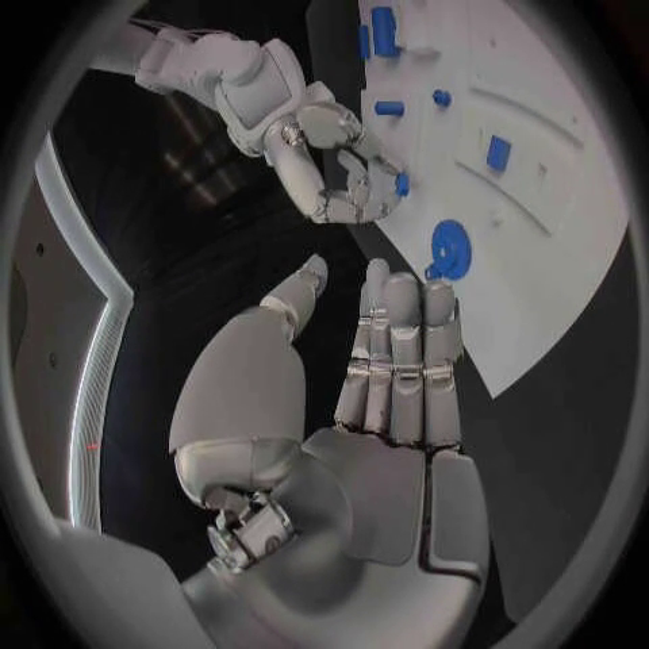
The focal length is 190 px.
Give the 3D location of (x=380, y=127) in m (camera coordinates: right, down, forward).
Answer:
(0.085, -0.255, 0.225)

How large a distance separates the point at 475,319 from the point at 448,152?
0.542 feet

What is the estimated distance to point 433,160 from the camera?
0.173 metres

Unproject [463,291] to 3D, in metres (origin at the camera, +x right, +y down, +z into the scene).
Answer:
(0.175, -0.035, 0.200)

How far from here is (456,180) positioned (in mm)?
154

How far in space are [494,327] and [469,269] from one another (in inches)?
2.45

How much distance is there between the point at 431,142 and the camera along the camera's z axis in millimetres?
162

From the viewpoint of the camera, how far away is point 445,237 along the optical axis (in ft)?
0.606

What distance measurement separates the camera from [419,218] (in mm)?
243

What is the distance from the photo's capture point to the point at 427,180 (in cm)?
19.7

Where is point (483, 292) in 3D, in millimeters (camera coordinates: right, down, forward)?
(179, -30, 167)

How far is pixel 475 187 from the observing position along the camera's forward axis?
0.134 metres

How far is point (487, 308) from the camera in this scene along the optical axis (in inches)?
6.55

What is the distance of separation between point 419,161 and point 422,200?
0.046 meters

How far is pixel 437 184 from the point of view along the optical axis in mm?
184
